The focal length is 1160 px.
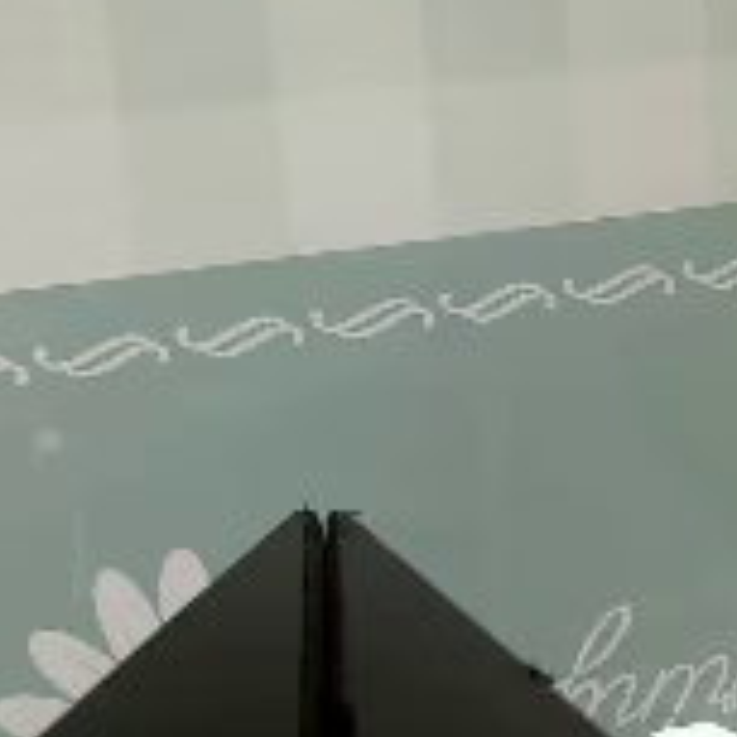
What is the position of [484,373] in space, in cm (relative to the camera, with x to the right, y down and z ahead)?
(3.2, 0.1, 32.0)

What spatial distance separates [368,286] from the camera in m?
0.308

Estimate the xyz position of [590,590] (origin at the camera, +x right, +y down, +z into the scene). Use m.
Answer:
(0.064, 0.064, 0.337)

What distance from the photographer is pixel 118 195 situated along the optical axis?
11.38 inches

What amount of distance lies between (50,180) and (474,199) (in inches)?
4.35

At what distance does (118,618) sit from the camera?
304 millimetres

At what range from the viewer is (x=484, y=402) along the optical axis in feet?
1.053

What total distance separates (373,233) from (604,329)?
7.2 cm

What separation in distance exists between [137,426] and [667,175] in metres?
0.161

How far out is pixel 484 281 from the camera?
316 millimetres

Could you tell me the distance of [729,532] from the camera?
13.61 inches

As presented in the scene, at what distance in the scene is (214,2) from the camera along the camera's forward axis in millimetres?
287

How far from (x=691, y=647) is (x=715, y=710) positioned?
0.023 meters

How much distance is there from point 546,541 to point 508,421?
38 mm

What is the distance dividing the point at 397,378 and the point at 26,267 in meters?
0.101

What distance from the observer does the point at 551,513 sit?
1.085 feet

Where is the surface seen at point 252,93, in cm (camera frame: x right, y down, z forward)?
(-2.9, -7.0, 29.3)

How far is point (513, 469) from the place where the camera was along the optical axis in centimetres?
32.6
